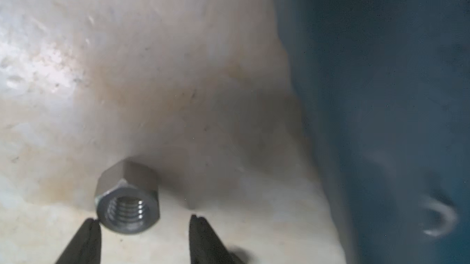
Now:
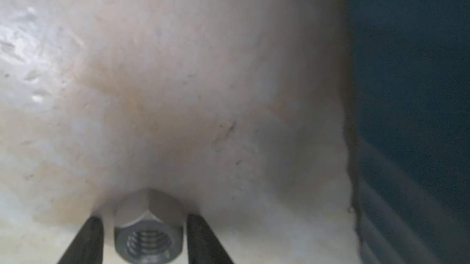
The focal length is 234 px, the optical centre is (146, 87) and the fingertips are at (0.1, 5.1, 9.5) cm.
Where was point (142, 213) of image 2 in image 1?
[118, 181]
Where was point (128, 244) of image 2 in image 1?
[108, 211]
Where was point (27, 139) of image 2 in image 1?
[9, 123]
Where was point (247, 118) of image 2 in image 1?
[206, 85]
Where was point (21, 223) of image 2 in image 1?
[15, 205]
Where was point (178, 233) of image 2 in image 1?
[153, 197]
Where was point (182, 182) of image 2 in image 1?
[157, 153]
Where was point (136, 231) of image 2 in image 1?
[114, 200]
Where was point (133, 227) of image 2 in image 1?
[111, 195]
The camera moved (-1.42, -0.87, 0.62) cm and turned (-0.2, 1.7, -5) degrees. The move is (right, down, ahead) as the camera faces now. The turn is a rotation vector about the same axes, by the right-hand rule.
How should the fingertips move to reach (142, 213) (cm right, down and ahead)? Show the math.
In image 1: (118, 181)
Lens distortion: small
With the camera's turn undone = (118, 181) rotated by (0.2, -1.7, 5) degrees = (103, 177)
Shift in x = 103 - 142 = -39 px
Pixels from centre = 103 - 146 = -43 px
Depth = (focal length × move right - pixels from centre × move ahead) / shift = (234 × (-1.42) - (-43) × 0.62) / (-39) = (-332.28 - (-26.66)) / (-39) = -305.62 / (-39) = 7.8 cm
Right of the camera ≈ -0.1 cm
Down from the camera ≈ 3.9 cm
From the fingertips = (right, down, depth) - fingertips = (-0.1, 3.9, 7.8) - (0.1, 5.1, 9.5) = (-0.2, -1.2, -1.7) cm
Between the fingers? maybe
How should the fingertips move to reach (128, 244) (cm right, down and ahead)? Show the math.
In image 1: (108, 211)
Lens distortion: small
With the camera's turn undone = (108, 211) rotated by (0.2, -1.7, 5) degrees = (90, 207)
Shift in x = 90 - 128 = -38 px
Pixels from centre = 90 - 146 = -56 px
Depth = (focal length × move right - pixels from centre × move ahead) / shift = (234 × (-1.42) - (-56) × 0.62) / (-38) = (-332.28 - (-34.72)) / (-38) = -297.56 / (-38) = 7.8 cm
Right of the camera ≈ -0.6 cm
Down from the camera ≈ 4.9 cm
From the fingertips = (right, down, depth) - fingertips = (-0.6, 4.9, 7.8) - (0.1, 5.1, 9.5) = (-0.7, -0.2, -1.7) cm
Between the fingers? yes
